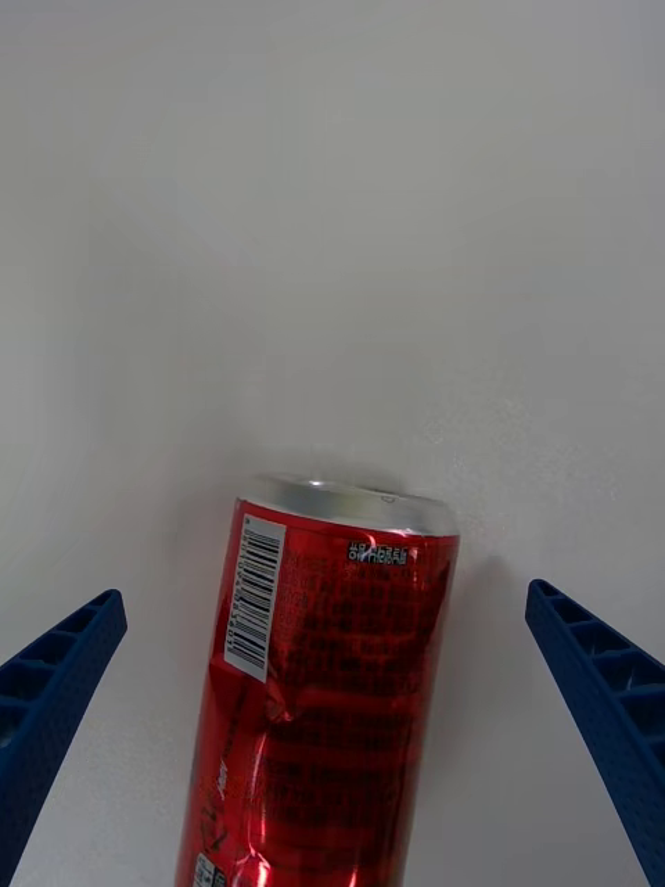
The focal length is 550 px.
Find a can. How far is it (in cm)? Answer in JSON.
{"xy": [322, 693], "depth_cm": 10.7}
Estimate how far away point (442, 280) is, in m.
0.158
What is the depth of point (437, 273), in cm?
15.8
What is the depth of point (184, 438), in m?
0.158
